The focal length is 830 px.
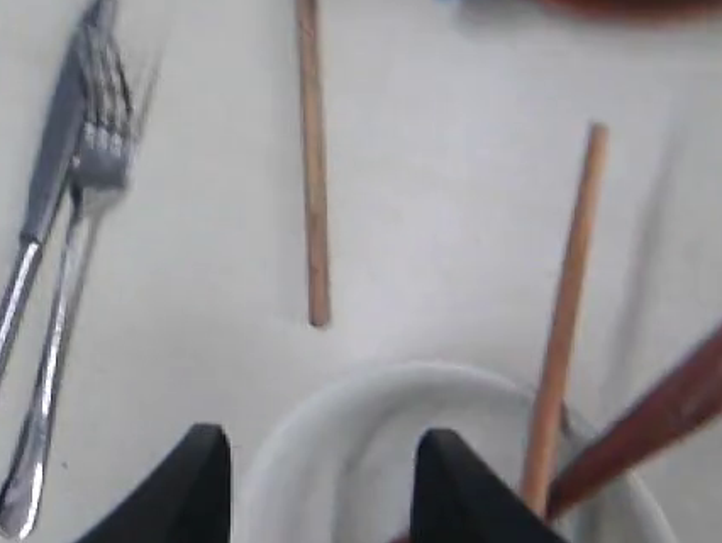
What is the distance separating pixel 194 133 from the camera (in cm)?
31.2

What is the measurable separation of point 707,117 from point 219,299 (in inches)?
6.81

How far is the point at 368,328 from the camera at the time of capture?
0.292 m

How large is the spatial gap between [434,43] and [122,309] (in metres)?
0.154

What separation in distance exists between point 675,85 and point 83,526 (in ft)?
0.875

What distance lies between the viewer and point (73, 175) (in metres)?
0.325

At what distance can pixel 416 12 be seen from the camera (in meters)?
0.286

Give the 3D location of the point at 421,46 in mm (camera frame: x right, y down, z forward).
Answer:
(20, -76, 285)

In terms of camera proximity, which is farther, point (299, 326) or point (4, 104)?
point (4, 104)

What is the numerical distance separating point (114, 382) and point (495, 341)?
14.9 centimetres

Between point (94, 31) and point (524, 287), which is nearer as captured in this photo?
point (524, 287)

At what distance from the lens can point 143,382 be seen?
12.57 inches

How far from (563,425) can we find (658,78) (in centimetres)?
11.4

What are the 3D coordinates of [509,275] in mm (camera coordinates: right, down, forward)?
(48, 1, 278)

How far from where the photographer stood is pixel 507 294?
0.278m

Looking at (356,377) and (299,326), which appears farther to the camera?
(299,326)

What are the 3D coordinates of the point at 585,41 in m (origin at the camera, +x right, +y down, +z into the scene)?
(0.070, -0.072, 0.269)

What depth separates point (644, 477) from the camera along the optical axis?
264 millimetres

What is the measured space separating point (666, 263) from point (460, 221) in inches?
2.53

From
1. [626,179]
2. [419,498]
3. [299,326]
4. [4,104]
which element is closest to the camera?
[419,498]

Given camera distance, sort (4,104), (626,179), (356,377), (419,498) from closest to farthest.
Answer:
1. (419,498)
2. (356,377)
3. (626,179)
4. (4,104)

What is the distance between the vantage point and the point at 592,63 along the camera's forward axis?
10.59 inches

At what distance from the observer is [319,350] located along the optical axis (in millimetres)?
298
